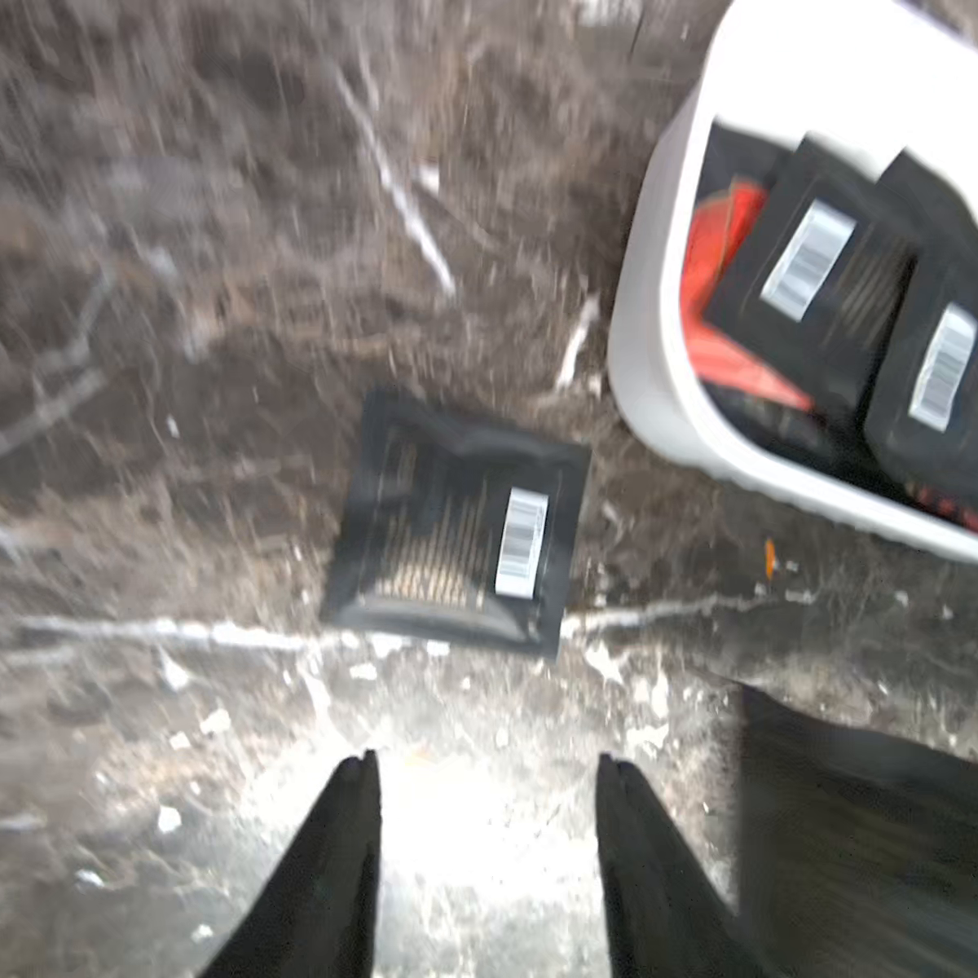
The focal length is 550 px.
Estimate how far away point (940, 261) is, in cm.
19.7
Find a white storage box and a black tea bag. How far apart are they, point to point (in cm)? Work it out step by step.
White storage box: at (855, 72), depth ≈ 22.1 cm
Black tea bag: at (464, 494), depth ≈ 20.2 cm
Offset in the image plane ≈ 22.3 cm
Depth offset = 22.1 − 20.2 = 1.9 cm
Straight-line distance = √(offset in the image plane² + depth offset²) = √(22.3² + 1.9²) = 22.4 cm
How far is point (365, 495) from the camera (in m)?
0.19
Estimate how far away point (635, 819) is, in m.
0.08
